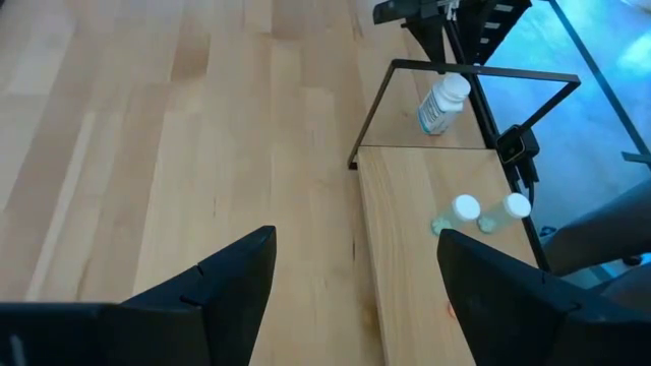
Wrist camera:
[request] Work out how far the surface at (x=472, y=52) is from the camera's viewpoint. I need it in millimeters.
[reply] 448 millimeters
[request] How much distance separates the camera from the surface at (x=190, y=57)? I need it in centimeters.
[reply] 48.7 centimeters
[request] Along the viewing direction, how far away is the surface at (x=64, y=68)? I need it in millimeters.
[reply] 441 millimeters
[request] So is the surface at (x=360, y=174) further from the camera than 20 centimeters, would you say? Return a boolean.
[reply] true
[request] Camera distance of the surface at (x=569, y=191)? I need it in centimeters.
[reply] 156.9 centimeters
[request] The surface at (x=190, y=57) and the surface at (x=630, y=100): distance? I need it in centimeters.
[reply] 260.7 centimeters
